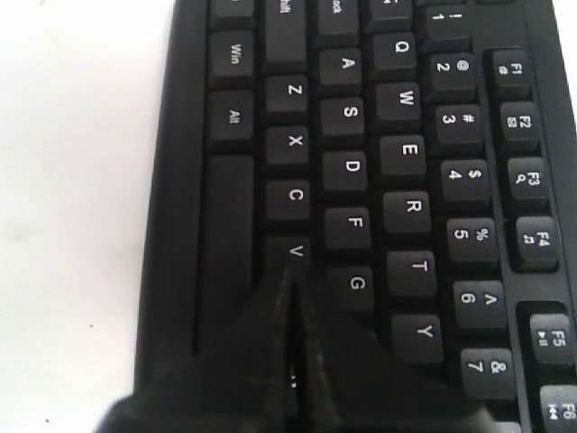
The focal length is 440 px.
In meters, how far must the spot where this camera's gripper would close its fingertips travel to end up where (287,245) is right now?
0.03

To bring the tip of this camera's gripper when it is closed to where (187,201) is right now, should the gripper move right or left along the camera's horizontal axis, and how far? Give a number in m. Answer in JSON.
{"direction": "left", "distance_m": 0.036}

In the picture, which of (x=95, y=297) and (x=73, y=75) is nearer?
(x=95, y=297)

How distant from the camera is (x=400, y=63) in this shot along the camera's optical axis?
0.15m

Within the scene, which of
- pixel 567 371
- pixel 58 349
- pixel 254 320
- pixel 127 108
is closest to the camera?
pixel 254 320

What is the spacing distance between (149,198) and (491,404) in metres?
0.13

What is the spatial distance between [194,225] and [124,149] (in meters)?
0.05

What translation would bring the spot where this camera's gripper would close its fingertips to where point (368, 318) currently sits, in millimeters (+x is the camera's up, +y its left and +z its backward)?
(-3, -23, -14)

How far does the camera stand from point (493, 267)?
13.7cm

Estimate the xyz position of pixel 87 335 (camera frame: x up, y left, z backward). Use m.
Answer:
(-0.048, 0.070, -0.157)

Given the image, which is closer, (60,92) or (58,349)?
(58,349)

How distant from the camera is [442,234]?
0.14 meters

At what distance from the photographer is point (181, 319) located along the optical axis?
0.465 ft

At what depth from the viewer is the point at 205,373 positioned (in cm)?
6.6

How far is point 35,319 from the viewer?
160 mm

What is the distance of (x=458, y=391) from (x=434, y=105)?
0.09 m

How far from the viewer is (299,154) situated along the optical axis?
0.489ft

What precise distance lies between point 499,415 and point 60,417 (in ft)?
0.46

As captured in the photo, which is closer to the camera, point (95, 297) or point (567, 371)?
point (567, 371)

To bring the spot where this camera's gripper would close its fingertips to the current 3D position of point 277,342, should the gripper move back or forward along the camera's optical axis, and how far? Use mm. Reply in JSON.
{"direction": "back", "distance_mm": 42}

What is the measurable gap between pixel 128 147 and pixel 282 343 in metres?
0.12

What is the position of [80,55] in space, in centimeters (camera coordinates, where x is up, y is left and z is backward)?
(5.9, 8.5, -18.5)

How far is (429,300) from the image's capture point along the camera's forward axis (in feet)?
0.44

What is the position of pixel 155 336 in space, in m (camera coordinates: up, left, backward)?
(-0.044, 0.042, -0.142)

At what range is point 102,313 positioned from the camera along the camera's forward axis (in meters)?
0.16

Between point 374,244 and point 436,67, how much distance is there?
0.214 ft

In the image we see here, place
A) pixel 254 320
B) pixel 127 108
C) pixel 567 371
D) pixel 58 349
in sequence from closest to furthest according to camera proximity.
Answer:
pixel 254 320 < pixel 567 371 < pixel 58 349 < pixel 127 108
